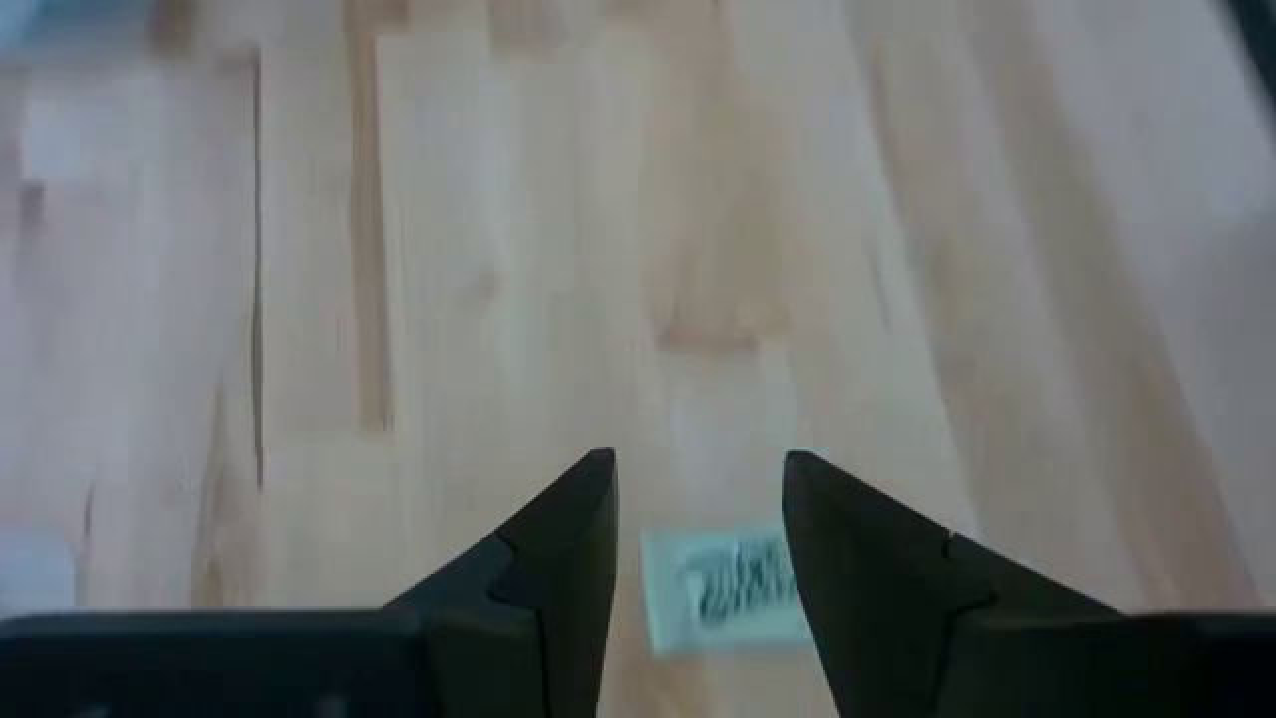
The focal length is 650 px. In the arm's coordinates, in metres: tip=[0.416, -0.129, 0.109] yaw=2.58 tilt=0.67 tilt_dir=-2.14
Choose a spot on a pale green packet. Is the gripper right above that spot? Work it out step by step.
Pale green packet: pixel (720, 585)
Where the gripper would land: (676, 525)
Gap right in the picture ≈ 0.013 m
Gap up in the picture ≈ -0.018 m
Picture right, in the arm's axes = (cos(yaw), sin(yaw)) = (cos(2.58), sin(2.58)) = (-0.846, 0.533)
Picture up, in the arm's axes = (-sin(yaw), cos(yaw)) = (-0.533, -0.846)
Move = gap right * picture right + gap up * picture up = 0.013 * (-0.846, 0.533) + (-0.018) * (-0.533, -0.846) = (-0.001, 0.022) m
New position = tip + move = (0.416, -0.129) + (-0.001, 0.022) = (0.415, -0.107) m
Length of the move = sqrt((-0.001)^2 + 0.022^2) = 0.022 m
Lined up (within 0.02 m)? 0.022 >= 0.02, so no
